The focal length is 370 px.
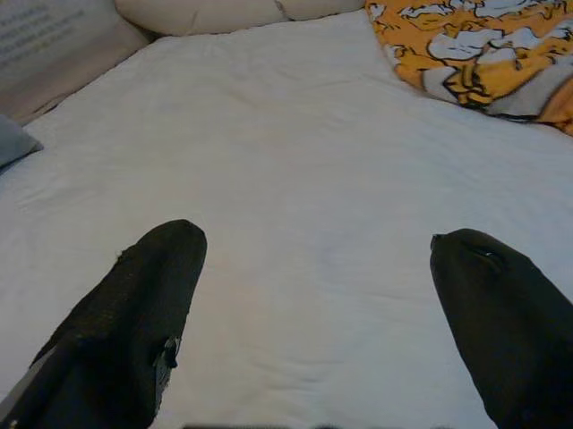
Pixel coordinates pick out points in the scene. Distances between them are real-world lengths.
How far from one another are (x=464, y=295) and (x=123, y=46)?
1.184m

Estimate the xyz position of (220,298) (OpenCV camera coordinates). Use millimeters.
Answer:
(-64, 75, 336)

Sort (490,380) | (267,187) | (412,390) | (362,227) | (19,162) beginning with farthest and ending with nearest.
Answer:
1. (19,162)
2. (267,187)
3. (362,227)
4. (412,390)
5. (490,380)

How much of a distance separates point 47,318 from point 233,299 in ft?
0.590

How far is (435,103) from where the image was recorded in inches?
22.10

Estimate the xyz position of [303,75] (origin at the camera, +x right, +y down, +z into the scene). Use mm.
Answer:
(25, -282, 734)

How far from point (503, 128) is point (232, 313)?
16.56 inches

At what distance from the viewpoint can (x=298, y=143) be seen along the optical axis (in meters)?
0.529

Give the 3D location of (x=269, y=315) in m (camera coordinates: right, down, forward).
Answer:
(-0.018, 0.086, 0.317)

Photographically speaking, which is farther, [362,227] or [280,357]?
[362,227]

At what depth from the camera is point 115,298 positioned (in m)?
0.064

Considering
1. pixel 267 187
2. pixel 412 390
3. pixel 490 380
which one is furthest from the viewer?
pixel 267 187

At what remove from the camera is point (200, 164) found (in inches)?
20.53

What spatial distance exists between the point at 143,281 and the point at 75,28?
1.074 metres

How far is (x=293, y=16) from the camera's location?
3.566ft

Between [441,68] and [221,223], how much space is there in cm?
42.1

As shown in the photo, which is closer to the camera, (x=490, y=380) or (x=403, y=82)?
(x=490, y=380)

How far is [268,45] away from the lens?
0.920 m

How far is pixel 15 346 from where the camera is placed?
33.1 cm

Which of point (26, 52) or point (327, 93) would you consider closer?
point (327, 93)

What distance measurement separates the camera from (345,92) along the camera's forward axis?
640 millimetres

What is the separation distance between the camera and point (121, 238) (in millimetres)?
419

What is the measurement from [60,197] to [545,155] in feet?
2.042
